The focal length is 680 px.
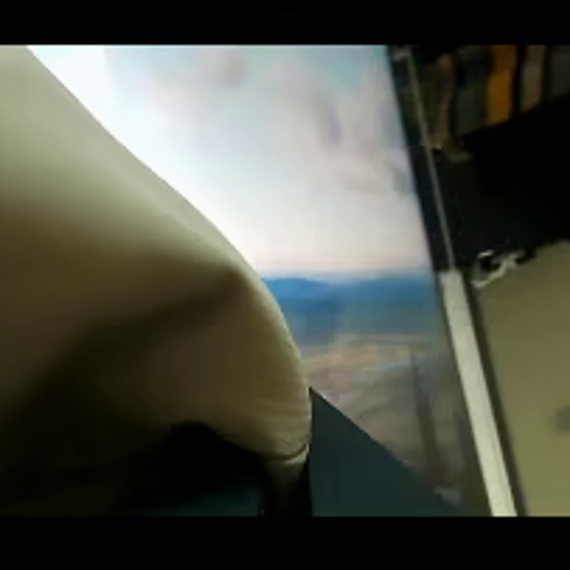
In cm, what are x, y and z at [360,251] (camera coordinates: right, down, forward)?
(7.5, -3.3, 67.2)

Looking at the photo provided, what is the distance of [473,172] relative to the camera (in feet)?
3.035

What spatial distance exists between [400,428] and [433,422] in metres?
0.069

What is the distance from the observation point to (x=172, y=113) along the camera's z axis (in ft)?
1.619

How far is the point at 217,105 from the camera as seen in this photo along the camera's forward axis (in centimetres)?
54.0

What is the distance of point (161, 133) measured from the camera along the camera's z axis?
47.9cm

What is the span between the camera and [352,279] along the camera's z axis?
647mm

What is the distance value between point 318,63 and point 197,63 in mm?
195

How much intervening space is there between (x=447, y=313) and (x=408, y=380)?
0.447 feet

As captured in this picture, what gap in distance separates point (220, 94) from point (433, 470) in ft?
1.364

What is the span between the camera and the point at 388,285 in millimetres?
699

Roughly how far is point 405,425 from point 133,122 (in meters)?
0.385

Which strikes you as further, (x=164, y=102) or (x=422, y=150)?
(x=422, y=150)

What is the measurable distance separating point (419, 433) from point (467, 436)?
0.354 feet

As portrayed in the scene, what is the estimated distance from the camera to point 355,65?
75.2cm

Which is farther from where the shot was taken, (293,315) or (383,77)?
(383,77)

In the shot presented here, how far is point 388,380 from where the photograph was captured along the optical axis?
652 millimetres

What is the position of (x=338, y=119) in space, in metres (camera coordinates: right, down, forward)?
(0.055, -0.170, 0.696)

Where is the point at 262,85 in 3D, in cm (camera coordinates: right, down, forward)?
(-2.0, -17.6, 59.8)

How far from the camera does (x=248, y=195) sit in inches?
21.52

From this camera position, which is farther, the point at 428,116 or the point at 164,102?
the point at 428,116
